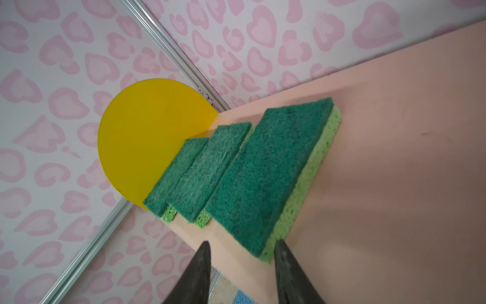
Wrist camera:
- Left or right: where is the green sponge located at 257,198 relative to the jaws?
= right
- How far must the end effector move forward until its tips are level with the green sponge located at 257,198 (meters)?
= 0.031
